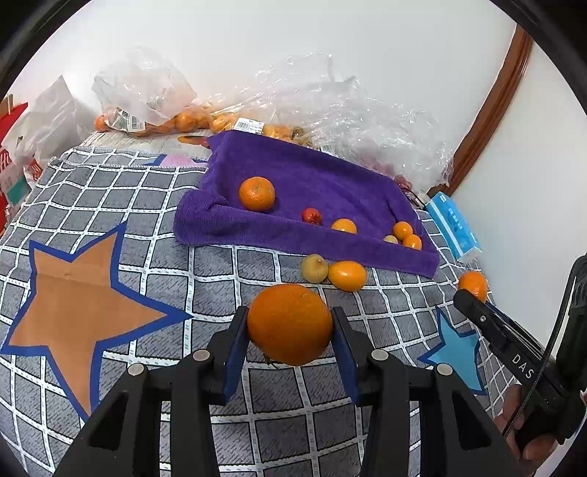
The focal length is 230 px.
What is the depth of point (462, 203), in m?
0.571
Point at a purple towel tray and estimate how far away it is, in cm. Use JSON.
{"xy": [312, 180], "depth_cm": 35.3}
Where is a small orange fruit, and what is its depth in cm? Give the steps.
Position in the image: (347, 275)
Opposite edges: (345, 291), (349, 261)
Size in the image = √((349 − 345)² + (291 − 261)²) = 30 px
Physical size ≈ 3.1 cm
Distance = focal length × physical size ÷ size in the image = 230 × 3.1 ÷ 30 = 23.8 cm
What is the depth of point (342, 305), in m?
0.218
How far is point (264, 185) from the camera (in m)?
0.241
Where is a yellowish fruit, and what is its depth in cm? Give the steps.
Position in the image: (314, 268)
Opposite edges: (314, 254), (314, 283)
Size in the image = 283 − 254 = 29 px
Physical size ≈ 2.8 cm
Distance = focal length × physical size ÷ size in the image = 230 × 2.8 ÷ 29 = 22.2 cm
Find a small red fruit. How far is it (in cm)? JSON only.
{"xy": [312, 215], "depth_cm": 25.6}
